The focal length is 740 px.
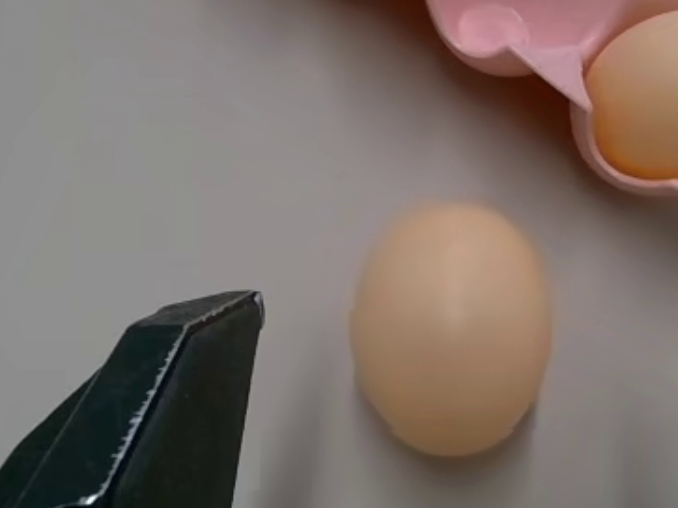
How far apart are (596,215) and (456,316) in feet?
0.216

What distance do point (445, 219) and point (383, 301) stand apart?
0.019m

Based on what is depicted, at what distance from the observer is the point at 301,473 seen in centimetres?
13.5

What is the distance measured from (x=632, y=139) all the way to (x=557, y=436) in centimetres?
6.5

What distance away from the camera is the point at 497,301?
12.2cm

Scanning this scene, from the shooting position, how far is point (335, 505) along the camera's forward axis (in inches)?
5.25

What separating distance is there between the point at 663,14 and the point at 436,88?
0.185ft

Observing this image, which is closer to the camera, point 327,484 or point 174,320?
point 174,320

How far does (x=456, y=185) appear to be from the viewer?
0.170 meters

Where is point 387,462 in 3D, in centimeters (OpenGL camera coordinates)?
(0.9, -3.9, -13.7)

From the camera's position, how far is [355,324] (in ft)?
0.447

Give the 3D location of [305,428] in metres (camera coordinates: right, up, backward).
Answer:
(-0.006, -0.033, -0.139)

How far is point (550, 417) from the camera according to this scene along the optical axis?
142 millimetres

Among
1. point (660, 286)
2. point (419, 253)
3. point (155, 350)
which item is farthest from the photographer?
point (660, 286)

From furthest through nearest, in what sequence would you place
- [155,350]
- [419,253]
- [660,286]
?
[660,286] → [419,253] → [155,350]

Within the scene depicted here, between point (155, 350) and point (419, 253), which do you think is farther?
point (419, 253)

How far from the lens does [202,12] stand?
18.8 centimetres

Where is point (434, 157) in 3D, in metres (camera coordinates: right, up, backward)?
(0.023, 0.023, -0.173)

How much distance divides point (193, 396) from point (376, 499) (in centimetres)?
7.0

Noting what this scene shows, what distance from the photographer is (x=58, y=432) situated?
0.216 ft

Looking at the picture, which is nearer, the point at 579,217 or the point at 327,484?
the point at 327,484

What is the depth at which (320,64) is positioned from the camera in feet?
0.602
